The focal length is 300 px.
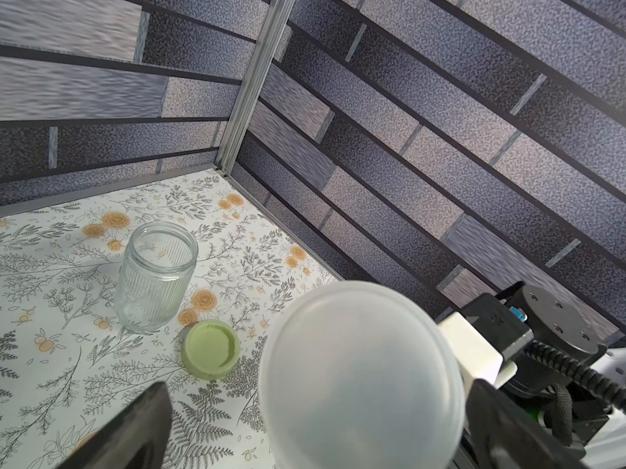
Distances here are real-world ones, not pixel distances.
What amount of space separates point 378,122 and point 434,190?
0.183 m

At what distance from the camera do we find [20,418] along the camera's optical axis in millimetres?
304

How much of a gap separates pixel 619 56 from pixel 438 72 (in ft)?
0.856

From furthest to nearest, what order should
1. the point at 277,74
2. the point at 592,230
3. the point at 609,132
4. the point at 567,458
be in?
1. the point at 277,74
2. the point at 592,230
3. the point at 609,132
4. the point at 567,458

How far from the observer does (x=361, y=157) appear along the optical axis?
68.6 centimetres

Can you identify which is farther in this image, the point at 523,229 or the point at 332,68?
the point at 332,68

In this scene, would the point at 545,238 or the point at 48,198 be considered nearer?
the point at 48,198

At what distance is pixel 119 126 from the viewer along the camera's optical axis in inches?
21.28

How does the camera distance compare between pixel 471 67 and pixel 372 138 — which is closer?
pixel 471 67

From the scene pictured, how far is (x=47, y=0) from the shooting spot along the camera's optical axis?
35.9 cm

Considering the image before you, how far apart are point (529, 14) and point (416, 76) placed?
18.8 centimetres

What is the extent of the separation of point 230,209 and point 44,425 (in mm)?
459

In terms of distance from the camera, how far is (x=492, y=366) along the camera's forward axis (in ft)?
0.472

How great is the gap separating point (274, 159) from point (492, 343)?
0.712m

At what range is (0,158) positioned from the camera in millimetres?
423

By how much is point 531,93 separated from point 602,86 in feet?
0.311

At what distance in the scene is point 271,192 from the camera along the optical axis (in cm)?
83.4

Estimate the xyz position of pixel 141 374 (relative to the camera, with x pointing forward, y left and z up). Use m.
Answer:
(0.381, 0.213, -0.162)

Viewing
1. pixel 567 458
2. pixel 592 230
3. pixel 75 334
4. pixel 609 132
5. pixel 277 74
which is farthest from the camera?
pixel 277 74

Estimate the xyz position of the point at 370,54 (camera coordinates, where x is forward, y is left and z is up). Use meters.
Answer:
(0.606, -0.119, 0.348)

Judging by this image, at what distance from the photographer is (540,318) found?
20.6 cm

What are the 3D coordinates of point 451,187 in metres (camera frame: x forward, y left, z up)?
(0.619, -0.288, 0.091)

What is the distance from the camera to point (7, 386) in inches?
12.39
